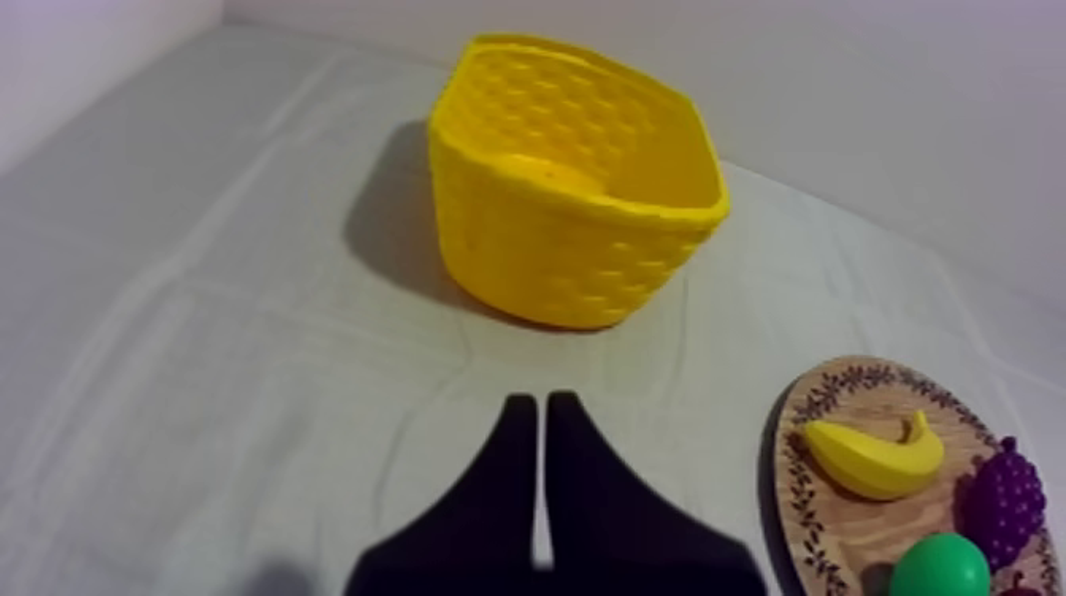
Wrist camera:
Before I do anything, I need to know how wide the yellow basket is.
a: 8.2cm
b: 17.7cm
b

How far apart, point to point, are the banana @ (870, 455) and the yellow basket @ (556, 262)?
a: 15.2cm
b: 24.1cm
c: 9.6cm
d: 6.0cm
b

